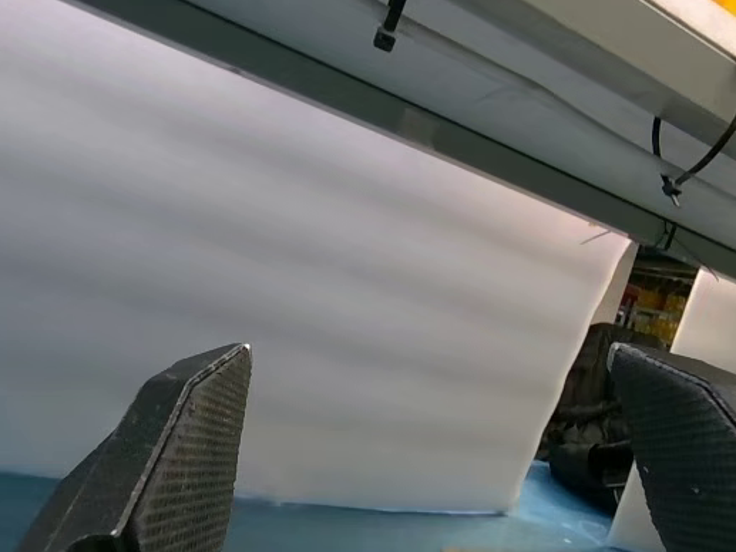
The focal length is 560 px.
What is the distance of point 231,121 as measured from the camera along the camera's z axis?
521 mm

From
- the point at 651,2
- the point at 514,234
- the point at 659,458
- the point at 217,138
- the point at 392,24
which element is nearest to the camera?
the point at 659,458

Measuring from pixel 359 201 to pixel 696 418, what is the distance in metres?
0.518

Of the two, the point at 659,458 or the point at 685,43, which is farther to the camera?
the point at 685,43

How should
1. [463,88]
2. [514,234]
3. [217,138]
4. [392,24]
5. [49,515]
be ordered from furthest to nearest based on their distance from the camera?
[514,234], [217,138], [463,88], [392,24], [49,515]

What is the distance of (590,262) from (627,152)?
0.308 m

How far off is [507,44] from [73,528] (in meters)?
0.283

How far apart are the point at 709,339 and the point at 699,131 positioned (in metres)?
0.586

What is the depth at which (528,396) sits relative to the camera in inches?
29.11

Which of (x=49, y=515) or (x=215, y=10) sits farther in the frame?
(x=215, y=10)

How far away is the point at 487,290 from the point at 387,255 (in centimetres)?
14.2

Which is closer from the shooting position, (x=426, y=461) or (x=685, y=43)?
(x=685, y=43)

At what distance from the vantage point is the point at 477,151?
1.718 feet

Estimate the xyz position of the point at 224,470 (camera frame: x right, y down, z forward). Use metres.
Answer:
(-0.022, 0.030, 0.084)

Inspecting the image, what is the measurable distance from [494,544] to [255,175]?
532 millimetres

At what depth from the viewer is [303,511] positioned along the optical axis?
0.626m

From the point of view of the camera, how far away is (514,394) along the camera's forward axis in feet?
2.390

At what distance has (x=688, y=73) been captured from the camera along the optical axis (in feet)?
0.902

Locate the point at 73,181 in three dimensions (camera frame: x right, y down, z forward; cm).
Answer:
(-25.7, -8.2, 48.4)

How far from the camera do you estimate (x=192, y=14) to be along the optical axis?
1.385 ft

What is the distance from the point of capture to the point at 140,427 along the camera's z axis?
6.9 centimetres

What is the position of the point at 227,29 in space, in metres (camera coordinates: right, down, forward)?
(-0.108, -0.189, 0.432)

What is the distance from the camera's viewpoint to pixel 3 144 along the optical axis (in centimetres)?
46.1
